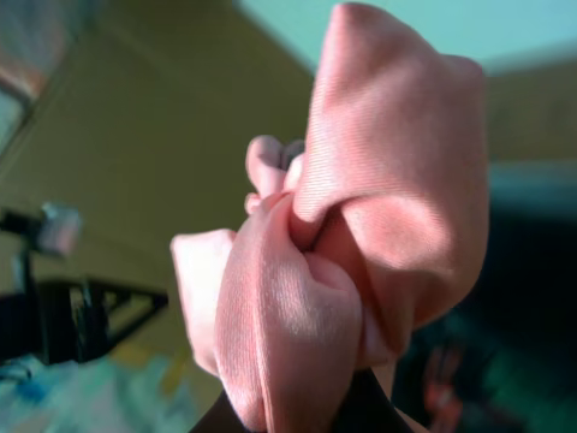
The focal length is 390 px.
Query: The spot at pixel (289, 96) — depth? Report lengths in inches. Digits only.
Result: 38.7
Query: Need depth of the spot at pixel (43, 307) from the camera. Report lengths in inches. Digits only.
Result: 12.3
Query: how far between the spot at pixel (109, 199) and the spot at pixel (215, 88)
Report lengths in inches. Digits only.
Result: 14.4
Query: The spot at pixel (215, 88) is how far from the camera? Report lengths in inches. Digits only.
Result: 37.6
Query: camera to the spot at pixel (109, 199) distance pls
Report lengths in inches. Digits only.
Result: 37.2
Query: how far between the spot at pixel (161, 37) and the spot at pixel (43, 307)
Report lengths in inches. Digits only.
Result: 31.4
